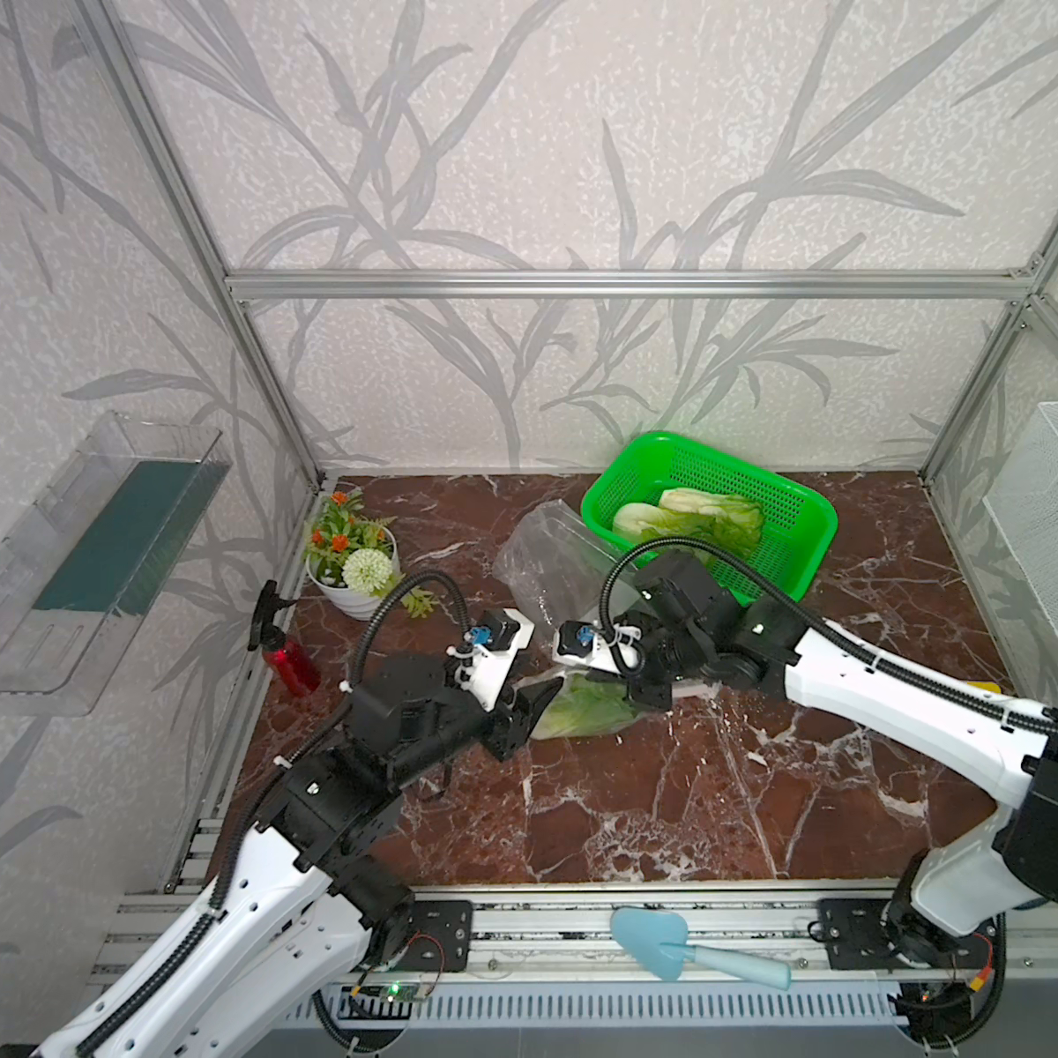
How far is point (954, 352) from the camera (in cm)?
108.0
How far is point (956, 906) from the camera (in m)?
0.599
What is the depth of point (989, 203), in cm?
89.2
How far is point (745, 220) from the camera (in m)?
0.915
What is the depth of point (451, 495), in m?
1.207
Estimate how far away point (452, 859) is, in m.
0.810
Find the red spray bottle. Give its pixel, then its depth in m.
(299, 674), 0.916 m
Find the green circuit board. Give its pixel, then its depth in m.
(389, 992), 0.717 m
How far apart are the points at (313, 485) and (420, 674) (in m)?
0.847
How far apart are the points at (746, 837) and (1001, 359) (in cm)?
83.8
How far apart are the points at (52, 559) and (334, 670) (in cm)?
38.8
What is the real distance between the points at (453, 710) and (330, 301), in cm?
70.8
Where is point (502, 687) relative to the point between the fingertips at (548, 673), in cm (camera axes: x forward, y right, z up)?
-9.8, -3.7, 0.8
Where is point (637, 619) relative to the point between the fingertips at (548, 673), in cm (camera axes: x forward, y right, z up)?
-0.2, 9.7, 5.9
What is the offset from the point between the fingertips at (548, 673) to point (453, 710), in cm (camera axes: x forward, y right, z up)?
-10.6, -8.1, -1.1
